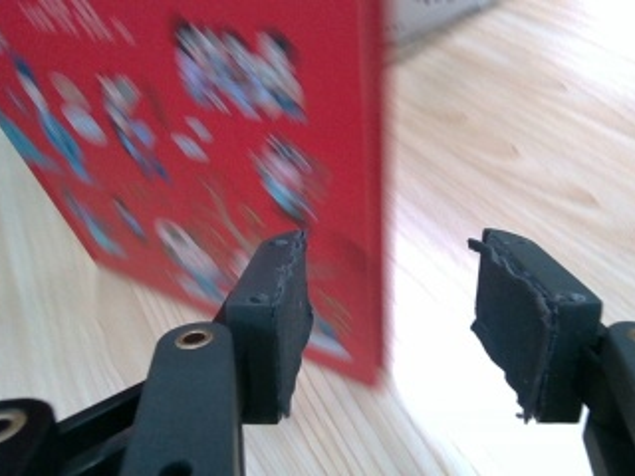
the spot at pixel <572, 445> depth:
5.9 in.
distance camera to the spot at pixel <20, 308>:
10.0 in.
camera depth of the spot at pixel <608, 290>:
7.0 in.
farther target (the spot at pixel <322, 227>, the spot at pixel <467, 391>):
The spot at pixel <467, 391>.
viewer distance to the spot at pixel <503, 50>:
11.4 in.
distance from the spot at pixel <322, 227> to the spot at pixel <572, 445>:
4.9 in.
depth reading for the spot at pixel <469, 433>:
6.4 in.
